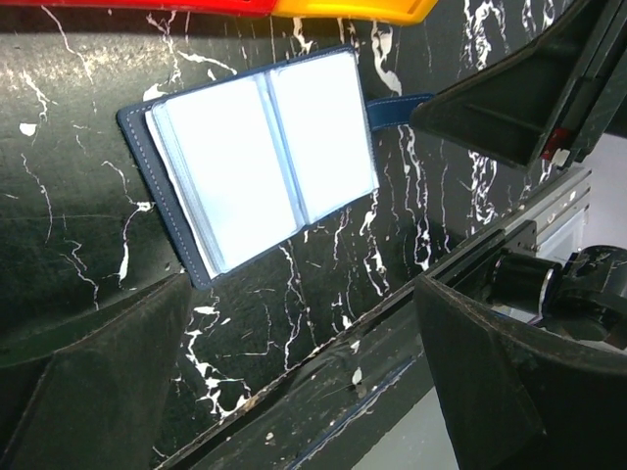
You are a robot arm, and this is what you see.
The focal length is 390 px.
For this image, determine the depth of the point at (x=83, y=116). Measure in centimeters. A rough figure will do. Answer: 17cm
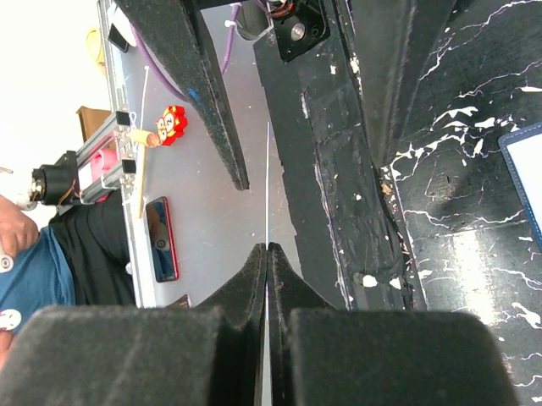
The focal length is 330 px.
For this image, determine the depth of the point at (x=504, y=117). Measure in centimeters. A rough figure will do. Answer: 27cm
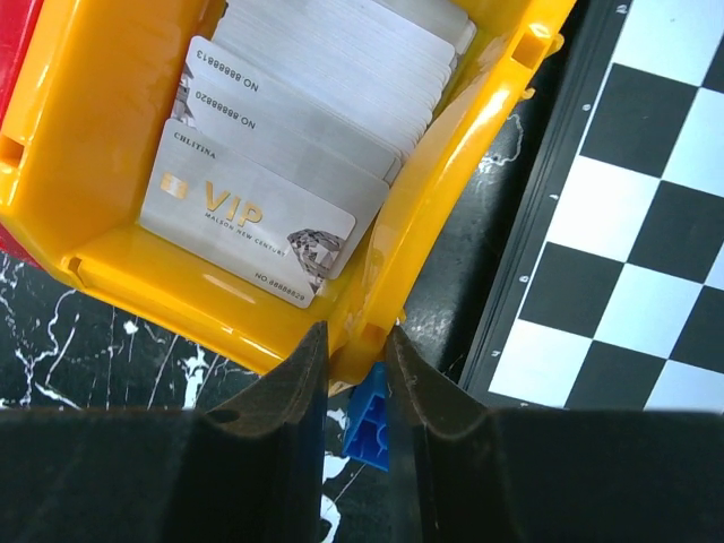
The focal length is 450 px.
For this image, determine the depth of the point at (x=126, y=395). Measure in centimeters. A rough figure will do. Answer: 23cm
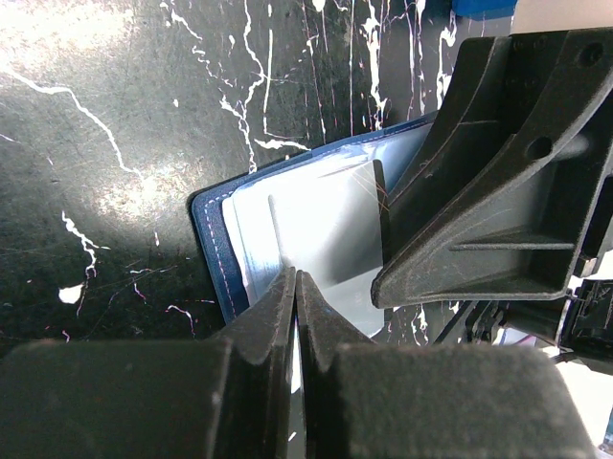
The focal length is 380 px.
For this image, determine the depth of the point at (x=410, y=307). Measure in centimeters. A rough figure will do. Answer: 27cm
